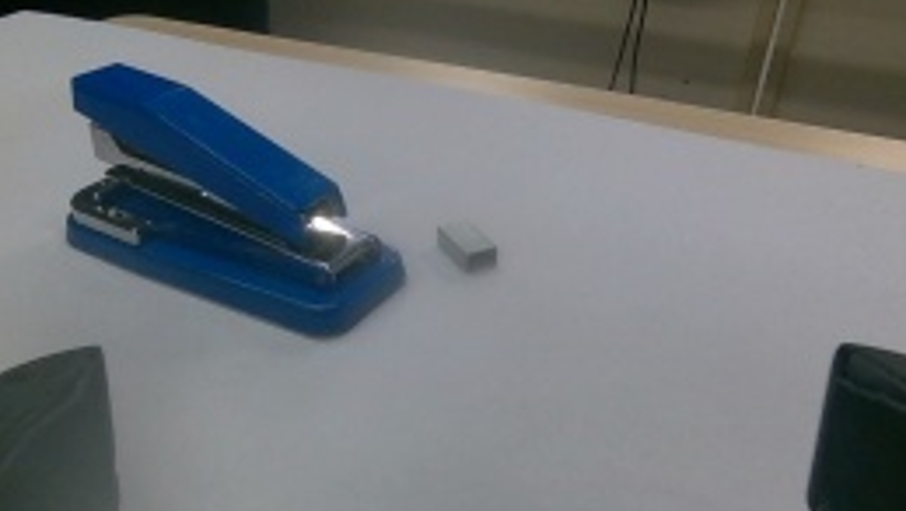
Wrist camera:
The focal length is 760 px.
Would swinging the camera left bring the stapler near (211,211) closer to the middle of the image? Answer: yes
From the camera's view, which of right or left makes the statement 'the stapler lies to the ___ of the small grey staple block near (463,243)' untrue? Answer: right
